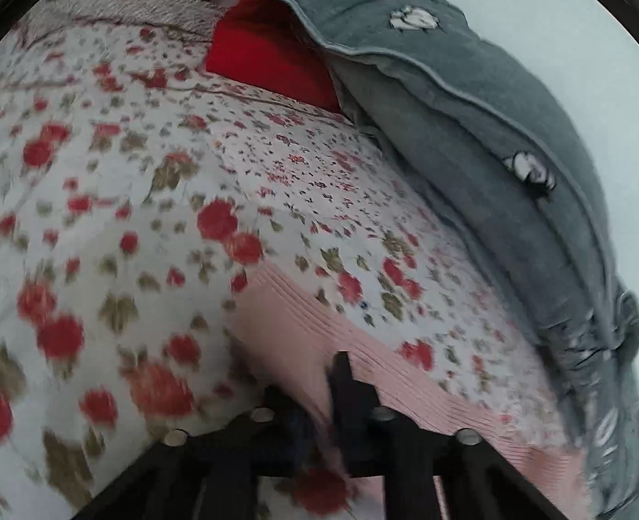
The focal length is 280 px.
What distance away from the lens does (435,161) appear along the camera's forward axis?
0.341 m

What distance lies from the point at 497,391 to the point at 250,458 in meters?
0.236

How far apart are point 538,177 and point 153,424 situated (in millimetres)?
398

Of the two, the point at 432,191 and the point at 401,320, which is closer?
the point at 401,320

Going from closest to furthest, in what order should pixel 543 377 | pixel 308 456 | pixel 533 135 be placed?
pixel 308 456 < pixel 533 135 < pixel 543 377

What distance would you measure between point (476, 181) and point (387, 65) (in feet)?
0.604

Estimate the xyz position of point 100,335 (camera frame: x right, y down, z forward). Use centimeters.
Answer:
(-7.3, 2.3, 7.0)

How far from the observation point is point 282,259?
0.145m

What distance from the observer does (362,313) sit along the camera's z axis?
157 mm

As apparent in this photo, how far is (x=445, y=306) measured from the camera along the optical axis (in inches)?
9.05

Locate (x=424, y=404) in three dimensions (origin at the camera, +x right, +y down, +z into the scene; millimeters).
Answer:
(57, 76, 129)

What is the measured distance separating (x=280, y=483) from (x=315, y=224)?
0.152 metres

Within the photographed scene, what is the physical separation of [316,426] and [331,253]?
0.113 meters

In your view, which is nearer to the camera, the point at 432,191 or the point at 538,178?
the point at 538,178

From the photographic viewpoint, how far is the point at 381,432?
68 millimetres

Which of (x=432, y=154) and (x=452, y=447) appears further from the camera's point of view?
(x=432, y=154)

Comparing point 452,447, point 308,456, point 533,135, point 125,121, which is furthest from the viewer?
point 533,135

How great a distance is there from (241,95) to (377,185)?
20.0 centimetres

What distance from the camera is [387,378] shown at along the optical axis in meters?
0.126

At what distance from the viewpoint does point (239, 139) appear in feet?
0.687

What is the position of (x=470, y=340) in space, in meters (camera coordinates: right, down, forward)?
(0.136, 0.069, 0.220)

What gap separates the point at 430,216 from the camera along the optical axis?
0.378 m

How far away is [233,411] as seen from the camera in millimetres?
82
